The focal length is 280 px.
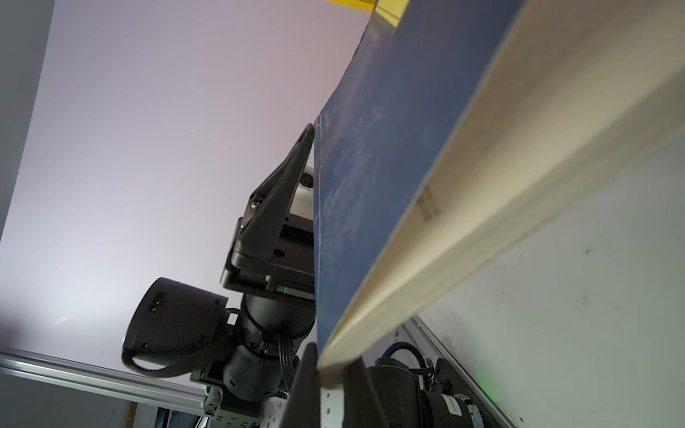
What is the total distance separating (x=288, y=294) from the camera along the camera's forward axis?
192 mm

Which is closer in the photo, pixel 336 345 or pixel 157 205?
pixel 336 345

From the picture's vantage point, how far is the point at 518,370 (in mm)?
299

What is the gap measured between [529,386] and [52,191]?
3.039ft

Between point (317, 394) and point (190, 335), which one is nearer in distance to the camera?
point (317, 394)

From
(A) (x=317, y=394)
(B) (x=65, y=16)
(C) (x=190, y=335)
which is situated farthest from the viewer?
(B) (x=65, y=16)

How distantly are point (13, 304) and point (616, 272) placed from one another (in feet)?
3.439

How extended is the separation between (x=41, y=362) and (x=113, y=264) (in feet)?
0.835

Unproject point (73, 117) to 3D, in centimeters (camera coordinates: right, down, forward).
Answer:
(-62.3, -20.9, 59.2)

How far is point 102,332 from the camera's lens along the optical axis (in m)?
0.615

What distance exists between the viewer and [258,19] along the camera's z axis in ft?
1.994

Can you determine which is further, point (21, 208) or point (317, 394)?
point (21, 208)

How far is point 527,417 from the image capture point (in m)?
0.282

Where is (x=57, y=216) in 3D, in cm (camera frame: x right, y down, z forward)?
(-65.7, 0.6, 59.8)

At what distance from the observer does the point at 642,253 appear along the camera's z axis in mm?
211

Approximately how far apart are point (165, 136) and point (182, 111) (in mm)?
66

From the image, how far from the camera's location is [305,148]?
17.4 cm

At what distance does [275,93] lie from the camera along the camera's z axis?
0.616 m

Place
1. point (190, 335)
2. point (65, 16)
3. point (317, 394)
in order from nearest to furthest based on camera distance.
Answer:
point (317, 394) → point (190, 335) → point (65, 16)

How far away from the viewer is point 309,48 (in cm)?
61.6

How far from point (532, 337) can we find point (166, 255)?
2.231ft

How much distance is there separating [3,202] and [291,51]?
28.46 inches

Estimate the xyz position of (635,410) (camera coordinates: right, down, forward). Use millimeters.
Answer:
(196, 122, 203)
